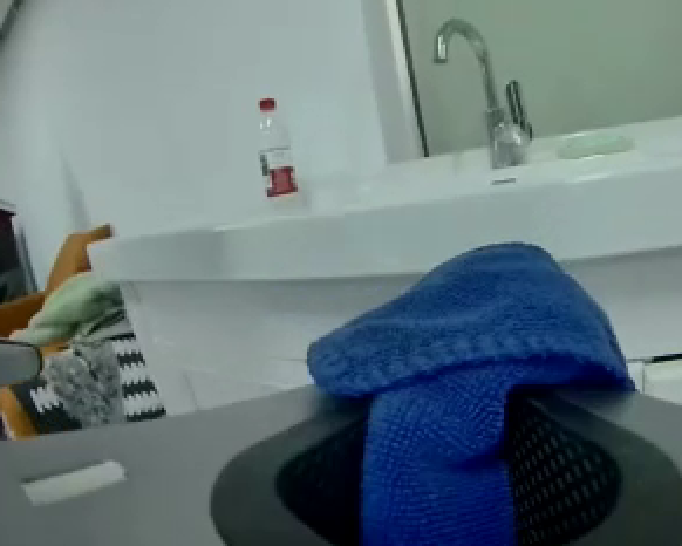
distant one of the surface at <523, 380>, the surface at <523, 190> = surface at <523, 190>
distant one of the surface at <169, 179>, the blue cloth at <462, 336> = surface at <169, 179>
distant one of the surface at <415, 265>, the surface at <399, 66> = surface at <399, 66>
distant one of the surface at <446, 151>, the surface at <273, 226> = surface at <446, 151>
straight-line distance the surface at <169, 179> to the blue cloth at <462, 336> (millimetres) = 1308
